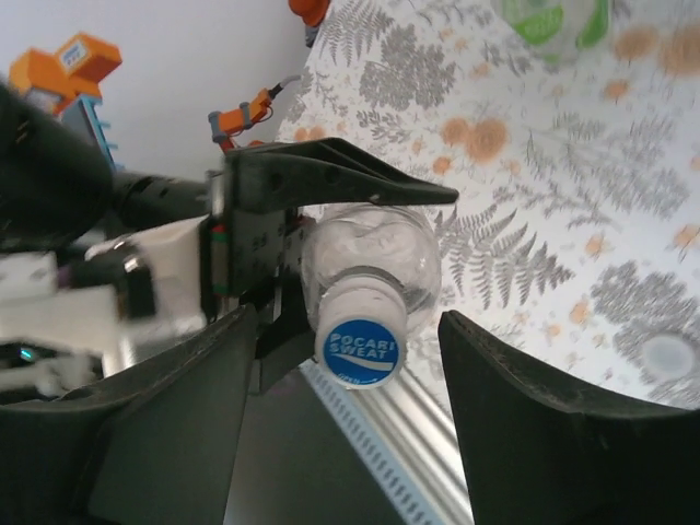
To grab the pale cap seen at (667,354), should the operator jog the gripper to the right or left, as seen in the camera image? Right.
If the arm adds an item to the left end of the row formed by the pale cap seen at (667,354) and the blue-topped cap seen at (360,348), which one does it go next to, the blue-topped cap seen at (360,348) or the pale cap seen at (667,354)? The blue-topped cap.
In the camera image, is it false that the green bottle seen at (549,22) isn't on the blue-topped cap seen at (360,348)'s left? No.
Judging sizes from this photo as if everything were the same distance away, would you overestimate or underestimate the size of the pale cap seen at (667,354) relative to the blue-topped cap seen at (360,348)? Underestimate.
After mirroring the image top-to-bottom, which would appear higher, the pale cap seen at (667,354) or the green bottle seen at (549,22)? The pale cap.
